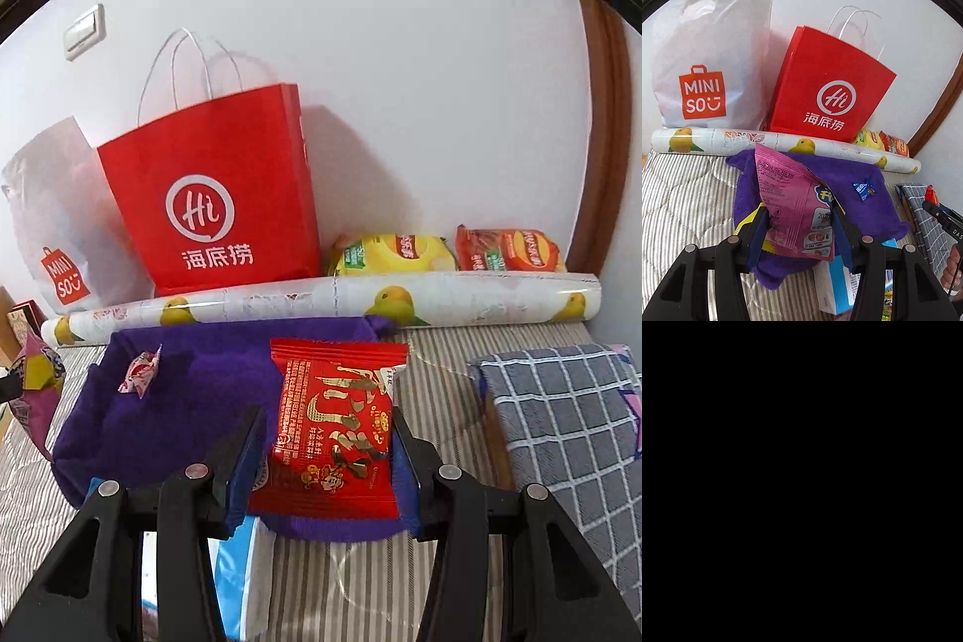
i need the depth for the rolled fruit-print sheet near (x=417, y=302)
In metres, please. Leave out the unit.
Answer: 0.301
Check which of the purple towel near (x=190, y=396) and the yellow chip bag near (x=392, y=255) is farther from the camera.
Answer: yellow chip bag
Does the camera see point (x=216, y=309) from a shorter distance than the red snack packet near (x=335, y=425)? Yes or no?
Answer: No
Compare the depth of the orange chip bag near (x=511, y=252) and the pink-white candy near (x=140, y=376). Which is farther?
Answer: orange chip bag
Depth of point (x=551, y=524) from the viewer, in metres? Leave out the unit.
Answer: 0.045
Where along the depth axis is point (x=367, y=186), counting from the camera, in metres? Leave out the unit.
Answer: 0.393
I'm trying to figure out if point (x=214, y=372) or point (x=111, y=470) is closer to the camera. Which?
Answer: point (x=111, y=470)
